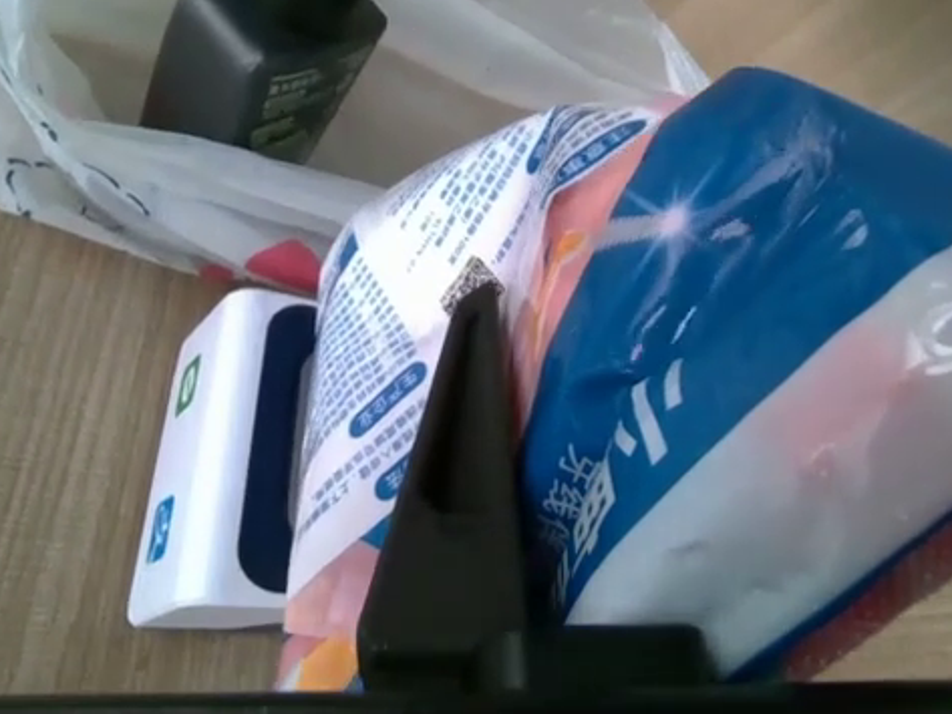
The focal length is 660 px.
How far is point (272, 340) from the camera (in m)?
0.184
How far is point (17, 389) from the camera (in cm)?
19.0
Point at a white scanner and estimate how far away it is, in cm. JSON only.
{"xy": [214, 491], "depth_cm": 16.6}
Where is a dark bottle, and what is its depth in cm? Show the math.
Position in the image: (266, 71)
Edges: (163, 35), (352, 83)
Size in the image = sqrt((352 - 163)^2 + (83 - 35)^2) = 195 px
Real size: about 5.9 cm
Depth = focal length * real size / size in the image = 660 * 5.9 / 195 = 20.0 cm
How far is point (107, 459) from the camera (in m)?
0.197
